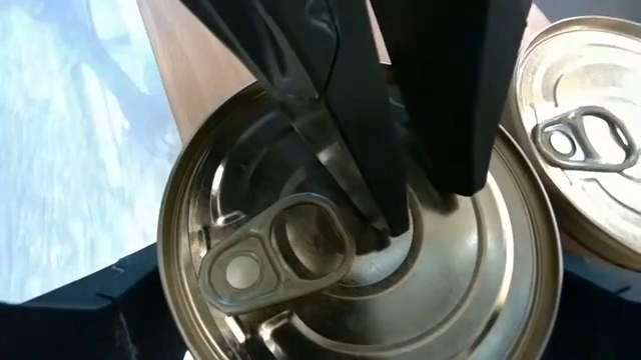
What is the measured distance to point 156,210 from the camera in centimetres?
26.1

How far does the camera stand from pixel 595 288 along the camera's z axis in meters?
0.063

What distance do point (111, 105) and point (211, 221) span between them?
0.890 feet

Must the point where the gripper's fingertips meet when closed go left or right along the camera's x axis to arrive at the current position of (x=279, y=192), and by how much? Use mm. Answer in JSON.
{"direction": "left", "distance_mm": 20}

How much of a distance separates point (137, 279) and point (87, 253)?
229mm

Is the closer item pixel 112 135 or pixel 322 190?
pixel 322 190

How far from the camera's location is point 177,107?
0.135m

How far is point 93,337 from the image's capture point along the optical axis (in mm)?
52

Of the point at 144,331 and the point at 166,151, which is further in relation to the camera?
the point at 166,151

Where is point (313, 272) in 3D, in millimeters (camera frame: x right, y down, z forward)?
(-1, 22, 78)

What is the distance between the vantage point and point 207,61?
0.475 ft

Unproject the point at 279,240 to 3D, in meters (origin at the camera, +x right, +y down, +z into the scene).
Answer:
(-0.009, 0.015, 0.079)

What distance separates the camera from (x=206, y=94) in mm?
139

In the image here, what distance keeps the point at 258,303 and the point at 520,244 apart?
64mm

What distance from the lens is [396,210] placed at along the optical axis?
0.079m

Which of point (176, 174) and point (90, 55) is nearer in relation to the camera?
point (176, 174)

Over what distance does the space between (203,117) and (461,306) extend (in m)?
0.114

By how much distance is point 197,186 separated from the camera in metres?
0.084

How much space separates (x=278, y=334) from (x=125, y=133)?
27.0cm

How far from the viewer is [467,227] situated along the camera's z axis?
0.082 m

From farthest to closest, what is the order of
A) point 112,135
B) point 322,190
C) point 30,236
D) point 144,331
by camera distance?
point 112,135, point 30,236, point 322,190, point 144,331

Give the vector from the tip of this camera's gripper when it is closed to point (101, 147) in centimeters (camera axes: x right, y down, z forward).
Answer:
(-19.4, -4.5, 16.6)

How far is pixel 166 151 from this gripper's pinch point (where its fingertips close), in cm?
22.6

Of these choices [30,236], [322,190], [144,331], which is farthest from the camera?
[30,236]

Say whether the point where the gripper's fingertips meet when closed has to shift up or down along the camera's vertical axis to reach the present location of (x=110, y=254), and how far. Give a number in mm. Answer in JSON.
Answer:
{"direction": "down", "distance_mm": 39}

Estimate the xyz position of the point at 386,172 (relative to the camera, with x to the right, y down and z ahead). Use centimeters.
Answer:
(1.5, -0.1, 7.2)

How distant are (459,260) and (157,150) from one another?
0.268 meters
